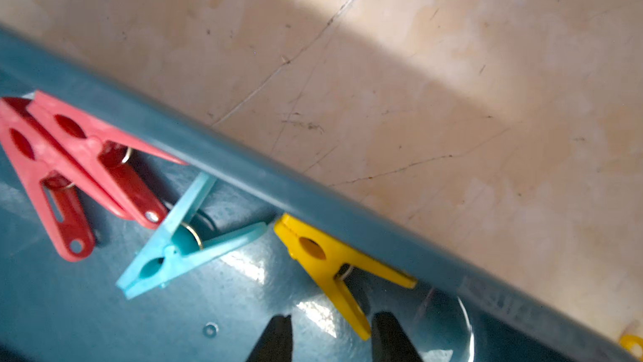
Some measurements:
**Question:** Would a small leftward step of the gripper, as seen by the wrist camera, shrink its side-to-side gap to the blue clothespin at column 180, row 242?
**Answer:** yes

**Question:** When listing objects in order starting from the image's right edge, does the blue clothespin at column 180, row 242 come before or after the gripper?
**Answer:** after

